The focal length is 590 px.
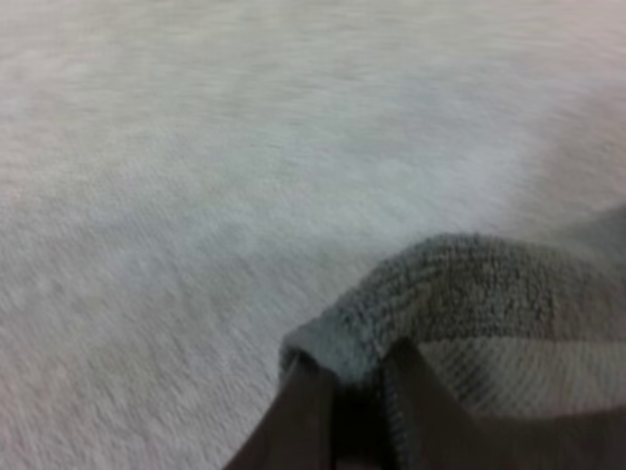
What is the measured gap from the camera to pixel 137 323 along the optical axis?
0.226 meters

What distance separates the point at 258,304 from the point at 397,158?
0.093 metres

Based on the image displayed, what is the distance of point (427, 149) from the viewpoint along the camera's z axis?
0.274 metres

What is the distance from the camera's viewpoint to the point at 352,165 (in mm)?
265

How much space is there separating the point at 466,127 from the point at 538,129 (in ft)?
0.117

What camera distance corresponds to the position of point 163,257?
0.775ft

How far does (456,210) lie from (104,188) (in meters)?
0.150

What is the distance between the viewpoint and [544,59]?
0.986 ft

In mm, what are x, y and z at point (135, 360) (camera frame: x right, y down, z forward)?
(-70, 43, 222)

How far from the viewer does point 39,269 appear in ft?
0.744

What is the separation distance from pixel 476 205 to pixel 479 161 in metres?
0.023

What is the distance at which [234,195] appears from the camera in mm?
251

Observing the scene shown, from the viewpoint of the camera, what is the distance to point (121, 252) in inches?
9.23

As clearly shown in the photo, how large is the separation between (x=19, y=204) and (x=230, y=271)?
8.6cm

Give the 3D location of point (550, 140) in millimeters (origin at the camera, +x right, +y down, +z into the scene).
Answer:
(107, -50, 284)

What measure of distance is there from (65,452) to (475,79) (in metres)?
0.238

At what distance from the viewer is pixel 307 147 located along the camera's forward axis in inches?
10.44

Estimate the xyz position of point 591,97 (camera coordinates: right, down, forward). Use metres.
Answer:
(0.131, -0.073, 0.295)
